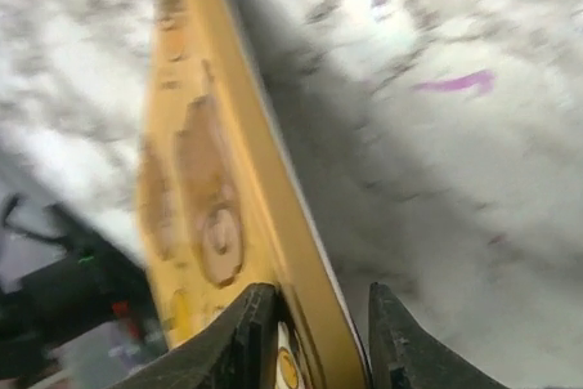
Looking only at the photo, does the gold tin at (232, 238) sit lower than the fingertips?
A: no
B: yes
A
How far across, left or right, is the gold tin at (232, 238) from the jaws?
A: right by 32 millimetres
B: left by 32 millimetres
B
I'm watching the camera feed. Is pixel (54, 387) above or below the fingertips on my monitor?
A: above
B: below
B
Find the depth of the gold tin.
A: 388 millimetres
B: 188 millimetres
B
